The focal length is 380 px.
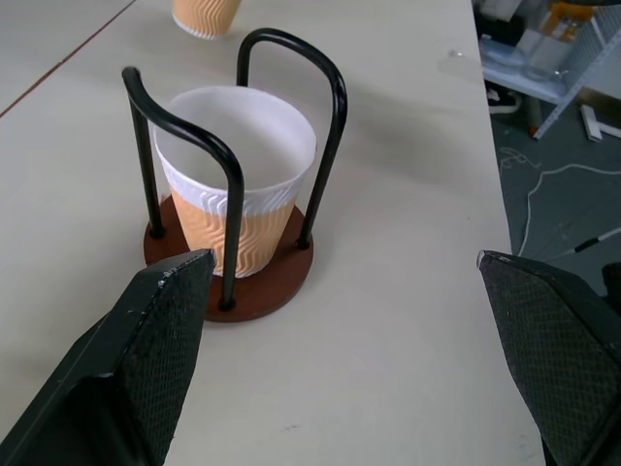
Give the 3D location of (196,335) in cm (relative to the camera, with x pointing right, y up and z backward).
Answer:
(-2.6, -2.3, -8.8)

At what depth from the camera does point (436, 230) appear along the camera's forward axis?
28.5 centimetres

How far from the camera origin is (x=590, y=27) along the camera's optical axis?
54.59 inches

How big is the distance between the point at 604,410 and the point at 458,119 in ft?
1.189

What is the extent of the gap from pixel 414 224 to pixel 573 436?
0.223 metres

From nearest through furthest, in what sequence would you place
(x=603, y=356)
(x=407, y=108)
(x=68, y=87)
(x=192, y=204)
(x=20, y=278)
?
(x=603, y=356) < (x=192, y=204) < (x=20, y=278) < (x=68, y=87) < (x=407, y=108)

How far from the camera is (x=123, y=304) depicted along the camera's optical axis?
68mm

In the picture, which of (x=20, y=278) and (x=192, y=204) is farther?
(x=20, y=278)

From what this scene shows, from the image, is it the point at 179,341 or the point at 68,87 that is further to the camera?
the point at 68,87

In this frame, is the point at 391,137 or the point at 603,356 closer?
the point at 603,356

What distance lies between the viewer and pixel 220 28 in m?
0.348

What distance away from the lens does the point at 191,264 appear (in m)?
0.085

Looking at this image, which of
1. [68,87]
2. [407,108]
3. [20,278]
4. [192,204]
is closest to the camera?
[192,204]

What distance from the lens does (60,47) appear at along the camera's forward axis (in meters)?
0.310

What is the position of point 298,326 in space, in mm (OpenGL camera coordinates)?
(-7, -53, -222)

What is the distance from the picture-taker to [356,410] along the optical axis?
0.663 ft

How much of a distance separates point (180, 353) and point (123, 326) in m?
0.018

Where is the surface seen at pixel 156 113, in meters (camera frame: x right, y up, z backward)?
(-0.050, 0.039, -0.123)

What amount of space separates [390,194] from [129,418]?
25.9 cm

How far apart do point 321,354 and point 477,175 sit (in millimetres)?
221

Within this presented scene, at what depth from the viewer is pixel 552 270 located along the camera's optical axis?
79 mm

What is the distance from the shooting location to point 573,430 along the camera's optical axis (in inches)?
2.63
